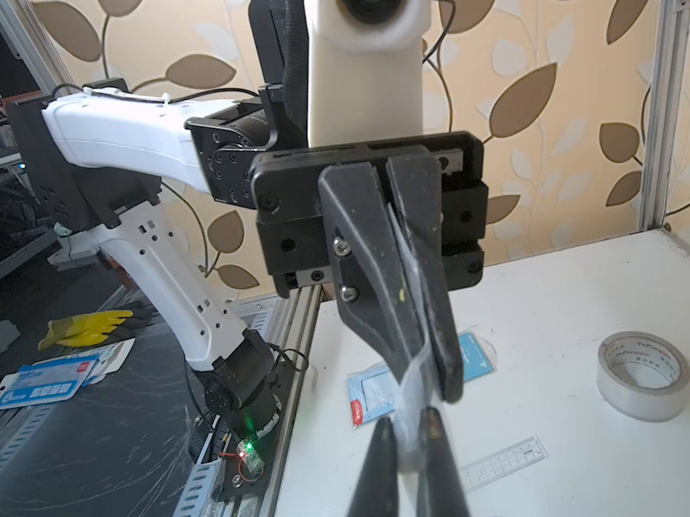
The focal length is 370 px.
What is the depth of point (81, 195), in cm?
33.9
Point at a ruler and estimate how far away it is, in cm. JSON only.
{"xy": [525, 453], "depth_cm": 44.0}
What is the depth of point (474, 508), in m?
0.40
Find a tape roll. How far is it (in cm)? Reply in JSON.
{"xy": [628, 350], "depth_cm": 48.9}
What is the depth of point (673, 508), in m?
0.36
